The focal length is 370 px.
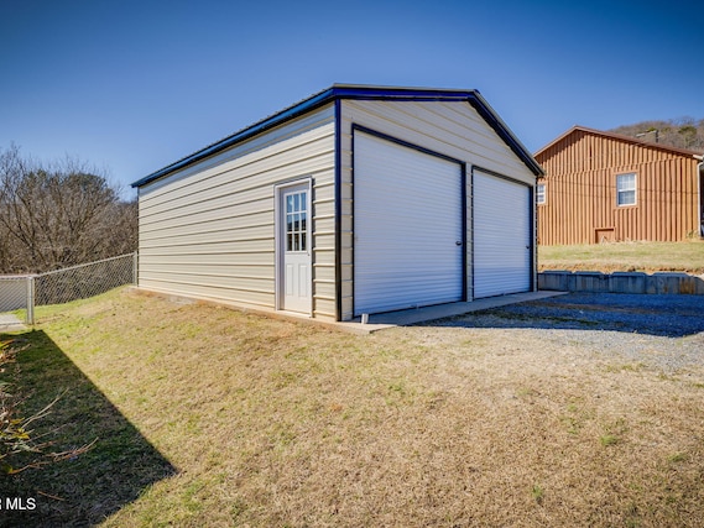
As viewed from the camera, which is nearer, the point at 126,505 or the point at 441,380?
the point at 126,505

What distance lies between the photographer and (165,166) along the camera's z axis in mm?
10086

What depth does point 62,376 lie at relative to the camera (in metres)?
4.92

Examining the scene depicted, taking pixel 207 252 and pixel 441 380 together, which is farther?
pixel 207 252

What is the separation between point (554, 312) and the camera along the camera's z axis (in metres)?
6.56

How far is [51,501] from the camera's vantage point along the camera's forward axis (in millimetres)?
2392

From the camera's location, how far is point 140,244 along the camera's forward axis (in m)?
12.3

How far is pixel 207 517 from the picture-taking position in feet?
6.80

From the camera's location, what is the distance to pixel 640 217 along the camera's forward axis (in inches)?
597

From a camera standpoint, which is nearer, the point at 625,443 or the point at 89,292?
the point at 625,443

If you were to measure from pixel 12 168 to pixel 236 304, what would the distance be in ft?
50.3

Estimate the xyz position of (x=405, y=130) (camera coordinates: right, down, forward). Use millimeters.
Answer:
(934, -2326, 6452)

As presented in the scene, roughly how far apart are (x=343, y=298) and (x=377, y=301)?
862mm

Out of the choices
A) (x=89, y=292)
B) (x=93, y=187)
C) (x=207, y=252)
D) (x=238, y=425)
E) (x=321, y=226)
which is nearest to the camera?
(x=238, y=425)

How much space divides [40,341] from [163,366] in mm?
4034

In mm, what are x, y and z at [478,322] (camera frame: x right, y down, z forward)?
(1933, 888, 5616)

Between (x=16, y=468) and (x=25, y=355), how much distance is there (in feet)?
13.8

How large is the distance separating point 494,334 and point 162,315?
20.3ft

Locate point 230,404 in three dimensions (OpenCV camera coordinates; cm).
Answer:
(-109, 127, 340)

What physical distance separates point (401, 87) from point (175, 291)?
7.67 m

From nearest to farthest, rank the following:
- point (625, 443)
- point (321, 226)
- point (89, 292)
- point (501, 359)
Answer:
point (625, 443) → point (501, 359) → point (321, 226) → point (89, 292)

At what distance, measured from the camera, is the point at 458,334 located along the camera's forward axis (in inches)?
188

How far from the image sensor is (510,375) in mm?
3277
